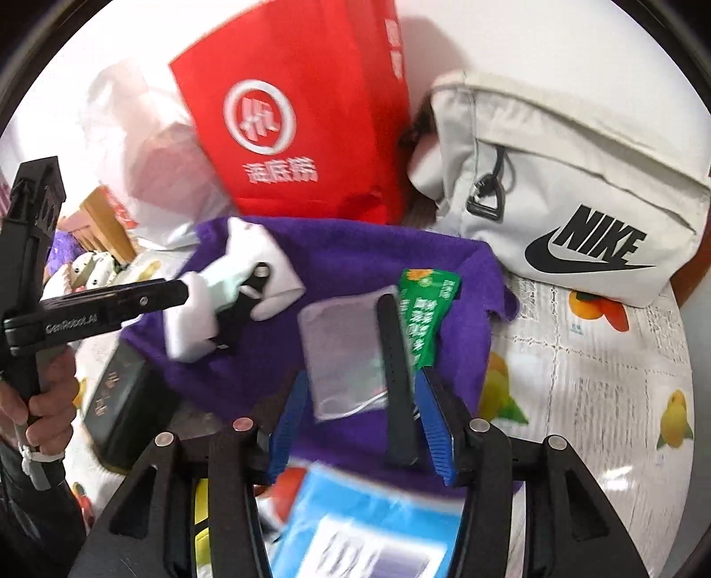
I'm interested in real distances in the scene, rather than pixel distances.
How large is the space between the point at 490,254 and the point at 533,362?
0.323ft

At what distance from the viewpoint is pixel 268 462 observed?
6.4 cm

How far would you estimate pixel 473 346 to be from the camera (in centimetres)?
17.6

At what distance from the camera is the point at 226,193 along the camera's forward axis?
34.3cm

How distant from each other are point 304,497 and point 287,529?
23 millimetres

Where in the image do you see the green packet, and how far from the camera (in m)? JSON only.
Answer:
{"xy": [422, 320], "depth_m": 0.208}

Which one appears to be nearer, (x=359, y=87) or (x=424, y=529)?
(x=424, y=529)

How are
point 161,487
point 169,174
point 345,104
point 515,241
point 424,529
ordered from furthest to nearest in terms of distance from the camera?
point 169,174, point 515,241, point 345,104, point 424,529, point 161,487

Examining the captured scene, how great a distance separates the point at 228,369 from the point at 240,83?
0.271 metres

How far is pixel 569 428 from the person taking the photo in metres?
0.150

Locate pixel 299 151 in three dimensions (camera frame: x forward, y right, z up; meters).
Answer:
(0.228, -0.059, 0.144)

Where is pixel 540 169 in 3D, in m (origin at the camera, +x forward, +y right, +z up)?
(0.158, 0.137, 0.101)

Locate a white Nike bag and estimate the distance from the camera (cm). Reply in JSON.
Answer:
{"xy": [568, 195], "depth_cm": 15.4}

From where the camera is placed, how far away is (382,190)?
0.245 m

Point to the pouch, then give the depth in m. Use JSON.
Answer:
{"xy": [342, 355], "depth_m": 0.213}

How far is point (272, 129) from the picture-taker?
214 millimetres

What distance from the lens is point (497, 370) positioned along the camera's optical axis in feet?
0.635

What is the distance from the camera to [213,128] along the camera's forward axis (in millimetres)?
229

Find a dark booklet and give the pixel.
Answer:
(119, 400)

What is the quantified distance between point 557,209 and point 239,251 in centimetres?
29.4
